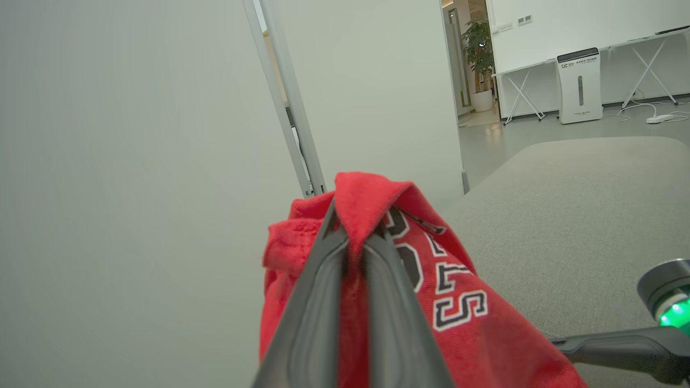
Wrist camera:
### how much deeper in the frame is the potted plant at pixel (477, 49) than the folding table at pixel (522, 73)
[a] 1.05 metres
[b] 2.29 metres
a

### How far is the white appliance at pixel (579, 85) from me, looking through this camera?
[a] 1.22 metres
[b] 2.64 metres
b

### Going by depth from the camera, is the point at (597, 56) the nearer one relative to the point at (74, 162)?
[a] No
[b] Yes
a

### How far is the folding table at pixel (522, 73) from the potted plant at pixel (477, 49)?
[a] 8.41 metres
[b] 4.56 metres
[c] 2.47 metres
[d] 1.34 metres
d

